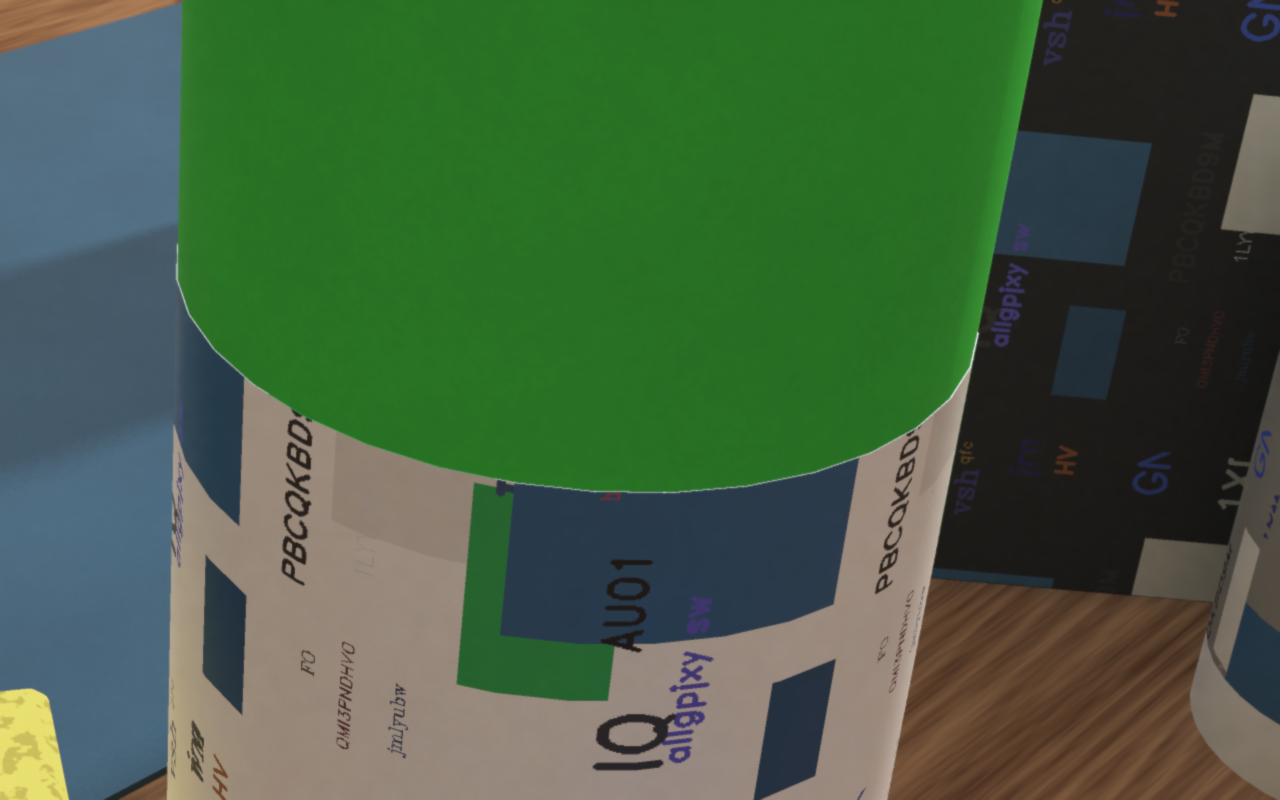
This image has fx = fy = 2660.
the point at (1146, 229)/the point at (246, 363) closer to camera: point at (246, 363)
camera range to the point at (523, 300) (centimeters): 24.6
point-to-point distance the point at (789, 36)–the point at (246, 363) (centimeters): 6.8
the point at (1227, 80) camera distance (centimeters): 46.9
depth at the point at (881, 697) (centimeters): 29.5
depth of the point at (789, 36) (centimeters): 23.5
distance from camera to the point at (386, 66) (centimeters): 23.9
